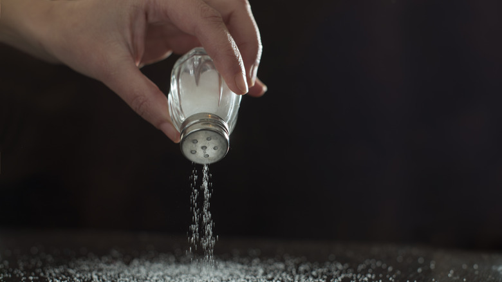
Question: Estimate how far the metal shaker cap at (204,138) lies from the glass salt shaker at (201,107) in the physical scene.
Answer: Approx. 2.8cm

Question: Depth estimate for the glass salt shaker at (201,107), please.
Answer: Approx. 38.4cm

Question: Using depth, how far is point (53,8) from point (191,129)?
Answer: Approx. 17.5cm

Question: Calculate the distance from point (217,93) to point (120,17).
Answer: Approx. 9.3cm

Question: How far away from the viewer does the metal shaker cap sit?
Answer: Approx. 36.3cm

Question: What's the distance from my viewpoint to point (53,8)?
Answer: Approx. 46.4cm

